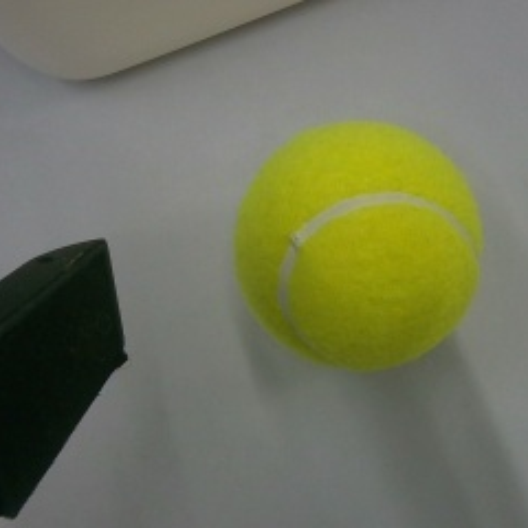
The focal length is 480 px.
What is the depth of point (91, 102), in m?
0.192
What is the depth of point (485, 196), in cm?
17.3
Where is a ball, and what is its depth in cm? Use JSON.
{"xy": [361, 245], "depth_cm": 10.3}
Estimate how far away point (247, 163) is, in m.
0.181
